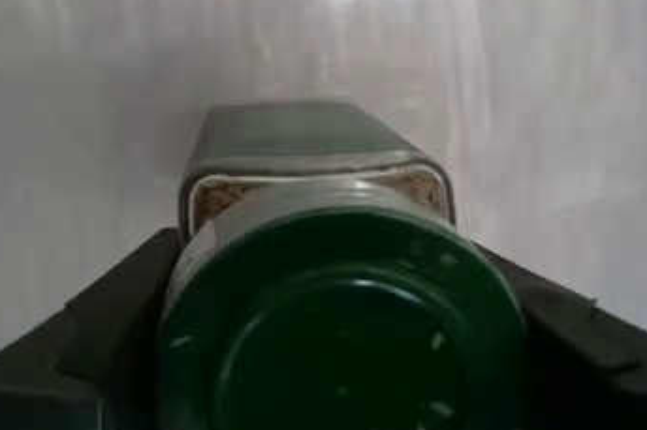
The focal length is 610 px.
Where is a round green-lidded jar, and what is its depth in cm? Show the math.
Position in the image: (343, 331)
Opposite edges: (158, 333), (523, 333)
Size in the image = 523 - 158 = 365 px
Actual size ≈ 4.4 cm
Depth = focal length · actual size / size in the image = 610 · 4.4 / 365 = 7.4 cm
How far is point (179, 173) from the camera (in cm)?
17.7
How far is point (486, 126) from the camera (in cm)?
17.3
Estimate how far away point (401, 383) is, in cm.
7.1
